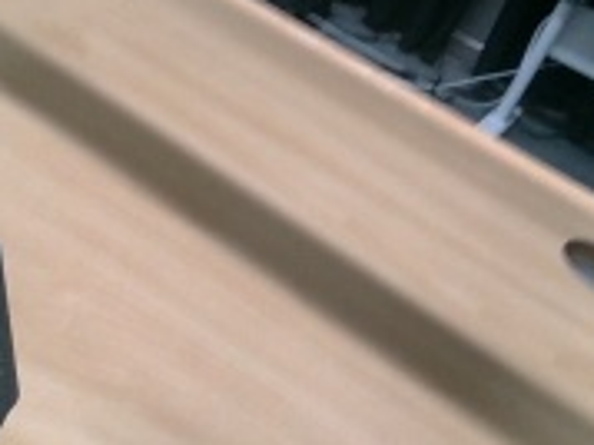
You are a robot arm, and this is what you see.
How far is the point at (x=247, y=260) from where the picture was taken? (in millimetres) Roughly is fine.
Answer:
220 mm
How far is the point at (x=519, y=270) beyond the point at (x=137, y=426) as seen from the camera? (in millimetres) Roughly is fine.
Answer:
109 mm
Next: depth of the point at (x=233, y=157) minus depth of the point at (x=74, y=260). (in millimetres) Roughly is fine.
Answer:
67 mm
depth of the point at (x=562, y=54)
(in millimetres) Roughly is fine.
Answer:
1721 mm
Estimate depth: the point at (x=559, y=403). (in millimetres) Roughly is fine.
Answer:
222 mm
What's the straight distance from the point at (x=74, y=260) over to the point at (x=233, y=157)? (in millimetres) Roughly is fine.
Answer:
83 mm
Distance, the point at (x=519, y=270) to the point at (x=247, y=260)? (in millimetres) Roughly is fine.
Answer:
111 mm
